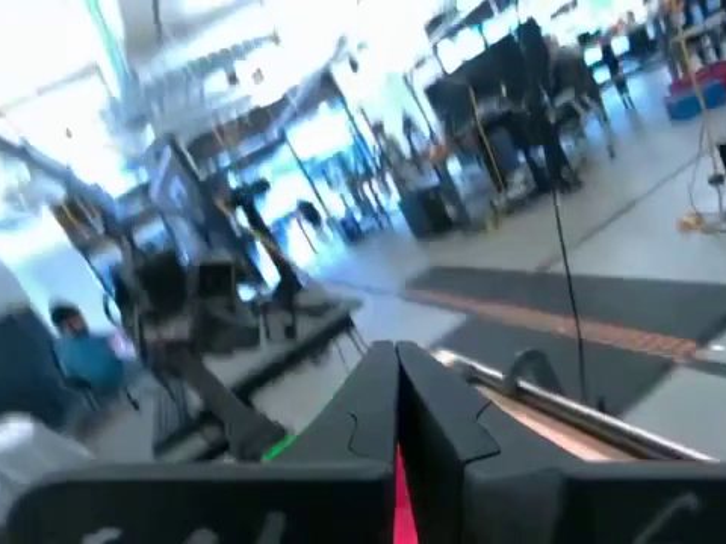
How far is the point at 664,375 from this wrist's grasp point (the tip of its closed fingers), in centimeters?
210.3

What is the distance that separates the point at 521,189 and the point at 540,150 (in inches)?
14.90

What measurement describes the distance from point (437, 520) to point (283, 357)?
3.830ft

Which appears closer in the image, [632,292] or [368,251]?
[632,292]

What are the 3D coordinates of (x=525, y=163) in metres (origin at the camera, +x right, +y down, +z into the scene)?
(1.404, -0.936, 4.280)

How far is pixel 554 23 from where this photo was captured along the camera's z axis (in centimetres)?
416.1

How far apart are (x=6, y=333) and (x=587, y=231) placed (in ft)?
12.64

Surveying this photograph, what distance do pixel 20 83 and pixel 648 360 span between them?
15.341 feet

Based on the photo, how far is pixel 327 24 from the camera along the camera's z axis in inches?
187.49

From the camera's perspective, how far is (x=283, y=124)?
4.90m

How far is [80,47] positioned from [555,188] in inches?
166.26

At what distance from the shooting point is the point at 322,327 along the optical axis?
123.5 cm

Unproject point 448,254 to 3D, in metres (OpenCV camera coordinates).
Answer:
(0.742, -0.151, 4.314)

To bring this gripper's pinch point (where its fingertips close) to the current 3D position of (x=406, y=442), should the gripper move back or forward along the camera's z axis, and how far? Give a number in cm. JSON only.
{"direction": "back", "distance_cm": 2.1}

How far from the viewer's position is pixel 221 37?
4645 millimetres

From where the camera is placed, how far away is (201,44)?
458.3cm

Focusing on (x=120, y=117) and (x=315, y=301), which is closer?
(x=315, y=301)

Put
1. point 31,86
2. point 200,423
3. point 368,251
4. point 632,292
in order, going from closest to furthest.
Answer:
point 200,423, point 632,292, point 31,86, point 368,251

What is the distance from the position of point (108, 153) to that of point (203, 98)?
3.371ft

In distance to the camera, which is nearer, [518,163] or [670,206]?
[670,206]

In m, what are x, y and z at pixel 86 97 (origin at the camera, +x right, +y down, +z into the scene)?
(-2.398, -1.518, 4.179)

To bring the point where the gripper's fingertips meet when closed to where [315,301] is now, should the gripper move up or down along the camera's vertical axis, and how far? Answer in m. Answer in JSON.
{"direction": "down", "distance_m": 0.059}

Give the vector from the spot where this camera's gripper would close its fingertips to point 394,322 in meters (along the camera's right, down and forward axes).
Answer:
(0.211, 0.344, 3.423)

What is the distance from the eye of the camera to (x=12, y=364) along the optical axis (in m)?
2.92

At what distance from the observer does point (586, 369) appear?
2.10 m

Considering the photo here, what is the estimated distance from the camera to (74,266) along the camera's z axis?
3807mm

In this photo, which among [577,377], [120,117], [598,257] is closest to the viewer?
[577,377]
